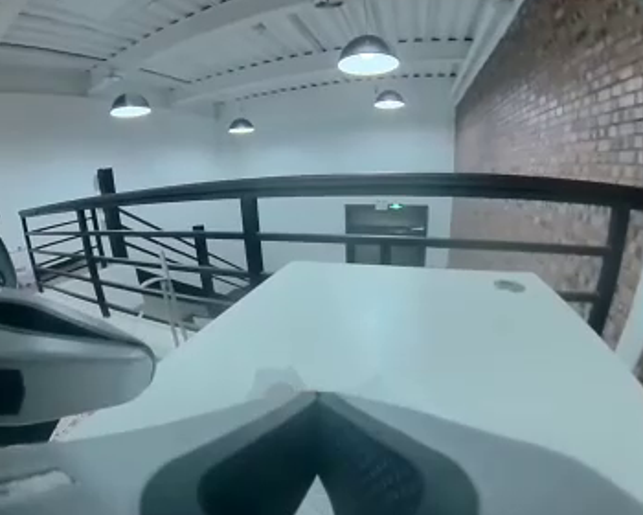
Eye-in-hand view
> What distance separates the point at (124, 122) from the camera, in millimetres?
3929 millimetres.
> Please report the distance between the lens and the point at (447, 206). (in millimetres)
5945 millimetres.
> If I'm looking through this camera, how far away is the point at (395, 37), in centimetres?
335.6 centimetres.
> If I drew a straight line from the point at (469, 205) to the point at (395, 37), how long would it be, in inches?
109.2 inches.
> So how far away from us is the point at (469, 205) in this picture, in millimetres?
4012 millimetres.
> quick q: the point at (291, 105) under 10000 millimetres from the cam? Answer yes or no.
Yes.
